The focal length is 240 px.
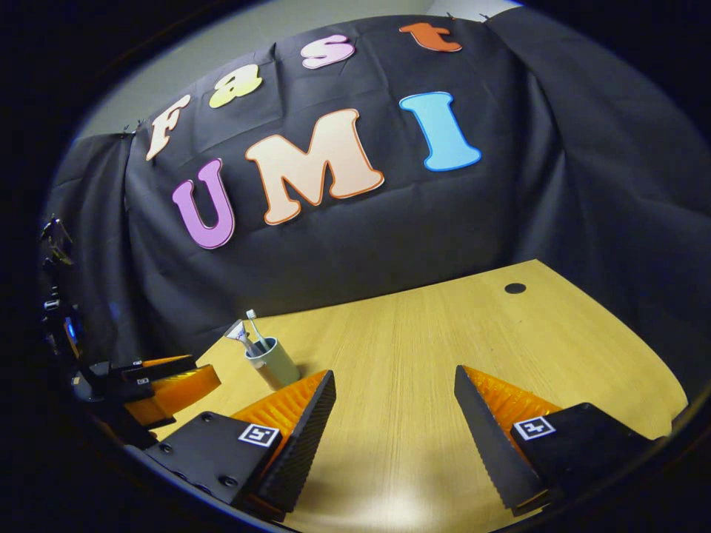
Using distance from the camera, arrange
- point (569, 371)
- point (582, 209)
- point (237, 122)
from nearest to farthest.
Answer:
point (569, 371), point (582, 209), point (237, 122)

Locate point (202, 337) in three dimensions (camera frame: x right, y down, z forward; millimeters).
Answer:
(-658, 322, 809)

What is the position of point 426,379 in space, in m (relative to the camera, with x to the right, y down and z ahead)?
(0.097, 0.183, 0.292)

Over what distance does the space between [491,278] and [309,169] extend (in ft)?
1.920

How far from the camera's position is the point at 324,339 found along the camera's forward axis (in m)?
0.500

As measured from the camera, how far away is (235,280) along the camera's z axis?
73.2cm

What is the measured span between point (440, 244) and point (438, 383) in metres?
0.435

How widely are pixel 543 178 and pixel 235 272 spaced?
1.001 m

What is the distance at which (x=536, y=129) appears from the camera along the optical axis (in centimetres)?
41.4

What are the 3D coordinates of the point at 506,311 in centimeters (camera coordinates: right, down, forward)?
(28.3, 9.6, 37.5)

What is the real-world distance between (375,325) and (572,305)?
0.413m

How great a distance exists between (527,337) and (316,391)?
1.129 feet

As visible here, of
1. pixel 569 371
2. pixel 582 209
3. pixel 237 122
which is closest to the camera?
pixel 569 371

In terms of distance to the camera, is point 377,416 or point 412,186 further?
point 412,186

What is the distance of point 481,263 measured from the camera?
0.610m

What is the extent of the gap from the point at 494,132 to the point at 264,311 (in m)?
0.940

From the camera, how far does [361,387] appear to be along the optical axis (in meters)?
0.319

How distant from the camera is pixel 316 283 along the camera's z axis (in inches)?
27.53

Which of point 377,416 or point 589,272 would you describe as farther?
point 589,272

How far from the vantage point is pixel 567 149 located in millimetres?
373

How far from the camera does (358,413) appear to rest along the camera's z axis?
0.880 ft

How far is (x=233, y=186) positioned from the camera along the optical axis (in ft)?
2.074

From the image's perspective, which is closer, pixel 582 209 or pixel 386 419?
pixel 386 419
